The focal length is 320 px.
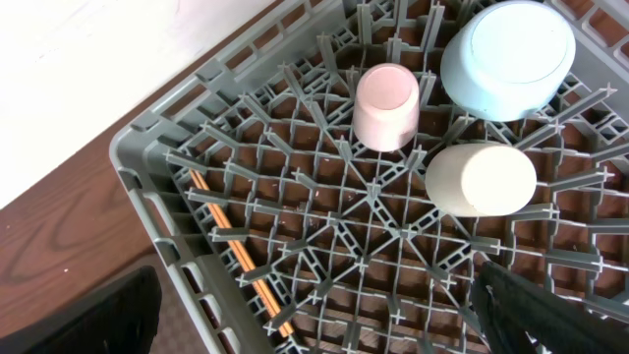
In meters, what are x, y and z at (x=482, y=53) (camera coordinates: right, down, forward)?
(0.161, -0.115, 0.298)

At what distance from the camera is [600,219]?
0.316 meters

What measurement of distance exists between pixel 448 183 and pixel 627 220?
0.175 m

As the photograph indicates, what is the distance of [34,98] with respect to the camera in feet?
1.240

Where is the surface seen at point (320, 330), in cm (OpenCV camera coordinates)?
(1.1, 18.0, 36.8)

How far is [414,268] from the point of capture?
35.1 centimetres

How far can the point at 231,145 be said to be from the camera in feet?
1.339

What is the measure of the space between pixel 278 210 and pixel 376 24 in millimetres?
270

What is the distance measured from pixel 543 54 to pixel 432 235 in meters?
0.203

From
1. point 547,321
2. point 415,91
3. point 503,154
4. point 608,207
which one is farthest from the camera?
point 608,207

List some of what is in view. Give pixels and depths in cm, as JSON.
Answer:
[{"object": "pink cup", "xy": [386, 106], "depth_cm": 29.4}]

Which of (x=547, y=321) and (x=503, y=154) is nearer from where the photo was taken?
(x=547, y=321)

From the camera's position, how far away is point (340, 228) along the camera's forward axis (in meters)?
0.376

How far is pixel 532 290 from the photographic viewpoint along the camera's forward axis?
0.241ft

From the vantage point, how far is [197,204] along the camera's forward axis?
42.2cm

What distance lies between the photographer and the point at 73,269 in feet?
1.493

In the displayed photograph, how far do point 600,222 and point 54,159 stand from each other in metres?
0.698

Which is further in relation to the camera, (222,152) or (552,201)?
(222,152)
